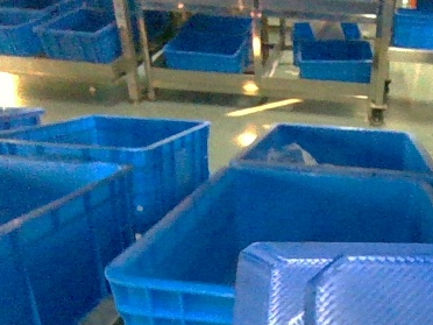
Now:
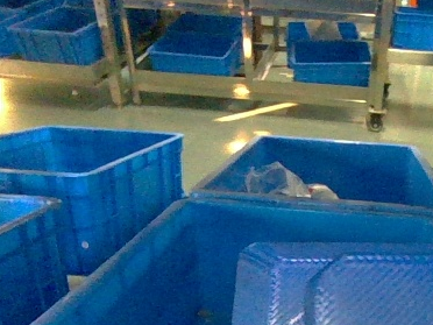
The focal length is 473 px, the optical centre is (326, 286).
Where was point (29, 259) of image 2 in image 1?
[113, 208]
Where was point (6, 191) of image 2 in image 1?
[79, 163]
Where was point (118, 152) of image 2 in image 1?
[156, 136]
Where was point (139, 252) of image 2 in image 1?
[203, 197]
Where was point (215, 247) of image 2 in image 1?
[250, 205]
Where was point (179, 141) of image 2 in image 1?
[207, 128]
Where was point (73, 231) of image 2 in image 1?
[131, 196]
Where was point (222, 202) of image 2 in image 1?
[256, 168]
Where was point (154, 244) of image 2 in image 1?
[211, 194]
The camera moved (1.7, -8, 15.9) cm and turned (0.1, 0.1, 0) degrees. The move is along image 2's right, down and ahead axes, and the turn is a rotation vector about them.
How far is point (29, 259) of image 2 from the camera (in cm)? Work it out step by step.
Match in image 1: (113, 208)
Lens distortion: small
With the camera's turn undone = (113, 208) rotated by (-0.1, -0.1, 0) degrees = (112, 209)
Shift in x = 112 - 29 = 83 px
Pixels from centre = 112 - 326 = -214 px
Depth = (focal length · move right - pixels from centre · move ahead) / shift = (473 · 1.7 - (-214) · 15.9) / 83 = (804.1 - (-3402.6)) / 83 = 4206.7 / 83 = 50.7 cm
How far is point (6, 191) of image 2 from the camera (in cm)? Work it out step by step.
Match in image 1: (79, 163)
Lens distortion: small
With the camera's turn undone = (79, 163) rotated by (-0.1, -0.1, 0) degrees = (78, 164)
Shift in x = 78 - 6 = 72 px
Pixels from centre = 78 - 326 = -248 px
Depth = (focal length · move right - pixels from centre · move ahead) / shift = (473 · 1.7 - (-248) · 15.9) / 72 = (804.1 - (-3943.2)) / 72 = 4747.3 / 72 = 65.9 cm
